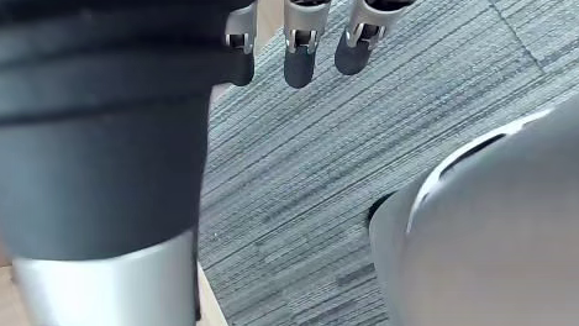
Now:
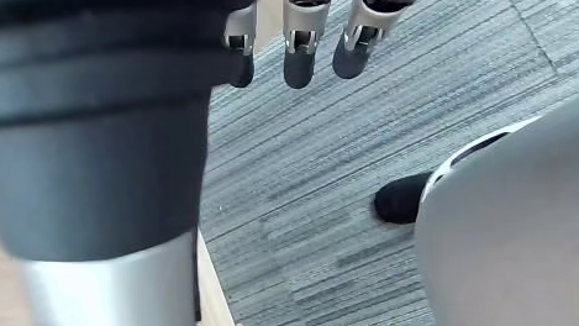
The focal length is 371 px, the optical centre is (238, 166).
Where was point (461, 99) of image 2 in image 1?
[447, 106]
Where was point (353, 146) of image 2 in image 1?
[342, 162]
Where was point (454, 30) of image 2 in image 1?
[434, 35]
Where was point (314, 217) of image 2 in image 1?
[309, 237]
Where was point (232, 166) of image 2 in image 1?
[224, 190]
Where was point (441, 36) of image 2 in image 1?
[421, 43]
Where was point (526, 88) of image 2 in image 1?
[513, 90]
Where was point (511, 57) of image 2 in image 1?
[495, 59]
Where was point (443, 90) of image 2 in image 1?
[428, 98]
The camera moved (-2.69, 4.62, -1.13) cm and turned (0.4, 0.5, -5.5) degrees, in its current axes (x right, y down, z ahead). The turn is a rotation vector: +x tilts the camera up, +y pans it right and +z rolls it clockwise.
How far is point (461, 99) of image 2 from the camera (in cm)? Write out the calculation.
In image 1: (447, 106)
Lens distortion: small
Without the rotation = (447, 106) rotated by (-0.4, -0.5, 5.5) degrees = (447, 129)
Disparity in y = 129 - 99 = 30 px
Pixels from centre = 129 - 166 = -37 px
Depth = (focal length * move down - pixels from centre * move ahead) / disparity = (371 * 4.62 - (-37) * (-1.13)) / 30 = (1714.02 - 41.81) / 30 = 1672.21 / 30 = 55.7 cm
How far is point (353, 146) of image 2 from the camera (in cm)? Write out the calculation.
In image 1: (342, 162)
Lens distortion: small
Without the rotation = (342, 162) rotated by (-0.4, -0.5, 5.5) degrees = (338, 174)
Disparity in y = 174 - 146 = 28 px
Pixels from centre = 174 - 166 = 8 px
Depth = (focal length * move down - pixels from centre * move ahead) / disparity = (371 * 4.62 - 8 * (-1.13)) / 28 = (1714.02 - (-9.04)) / 28 = 1723.06 / 28 = 61.5 cm
